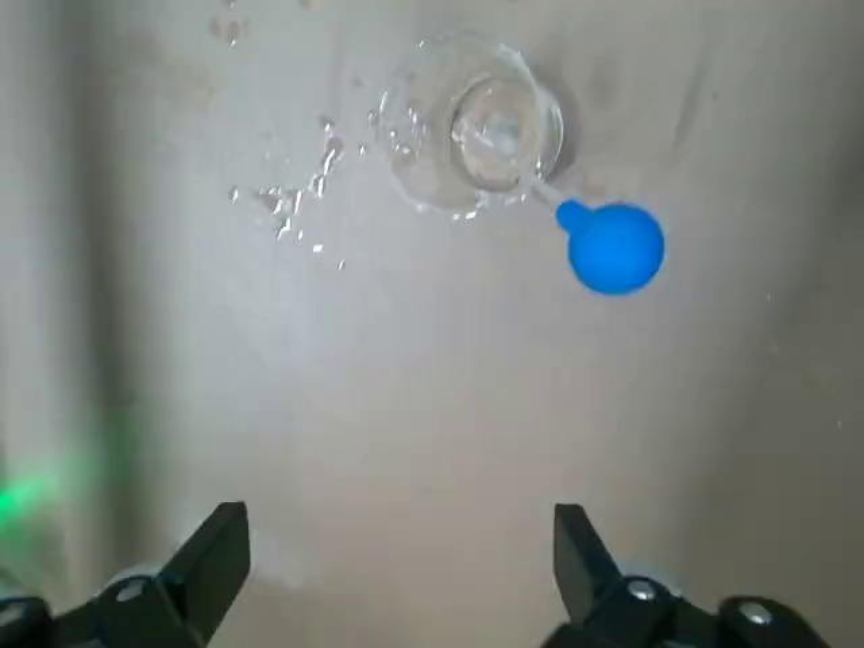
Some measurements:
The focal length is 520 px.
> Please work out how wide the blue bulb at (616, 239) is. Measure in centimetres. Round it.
3
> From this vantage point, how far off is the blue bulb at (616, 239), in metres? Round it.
0.18
